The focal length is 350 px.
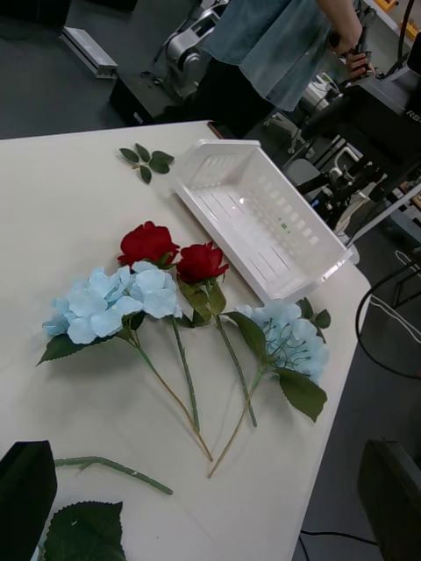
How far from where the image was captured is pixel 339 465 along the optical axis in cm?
160.9

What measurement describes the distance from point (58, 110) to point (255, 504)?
84.53 inches

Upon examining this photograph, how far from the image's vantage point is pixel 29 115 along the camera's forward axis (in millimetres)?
1768

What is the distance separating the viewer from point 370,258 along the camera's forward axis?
3.21m

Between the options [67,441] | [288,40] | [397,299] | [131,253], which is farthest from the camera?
[397,299]

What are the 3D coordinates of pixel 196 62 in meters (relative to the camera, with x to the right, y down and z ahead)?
(-0.072, -1.244, 1.942)

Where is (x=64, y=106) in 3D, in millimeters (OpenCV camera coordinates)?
(-833, -1010, 1972)

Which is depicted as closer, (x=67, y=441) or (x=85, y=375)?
(x=67, y=441)

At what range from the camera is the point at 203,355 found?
0.53 metres

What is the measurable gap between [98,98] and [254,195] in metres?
1.84

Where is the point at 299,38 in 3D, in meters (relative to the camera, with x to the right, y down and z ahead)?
(0.322, -0.862, 1.206)

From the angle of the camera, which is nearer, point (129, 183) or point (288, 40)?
point (129, 183)

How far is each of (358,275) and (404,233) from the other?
3.42 m

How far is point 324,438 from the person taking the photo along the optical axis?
1.898ft

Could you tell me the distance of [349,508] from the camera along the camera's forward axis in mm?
1493

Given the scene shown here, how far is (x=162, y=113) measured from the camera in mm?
2196

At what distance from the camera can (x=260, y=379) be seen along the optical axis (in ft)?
1.87

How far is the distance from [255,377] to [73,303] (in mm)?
323

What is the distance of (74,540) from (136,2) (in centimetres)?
449.3

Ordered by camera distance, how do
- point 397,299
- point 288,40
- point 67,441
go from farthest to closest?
1. point 397,299
2. point 288,40
3. point 67,441

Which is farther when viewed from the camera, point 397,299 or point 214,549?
point 397,299

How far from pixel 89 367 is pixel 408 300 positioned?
3114 millimetres

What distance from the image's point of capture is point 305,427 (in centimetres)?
57.0
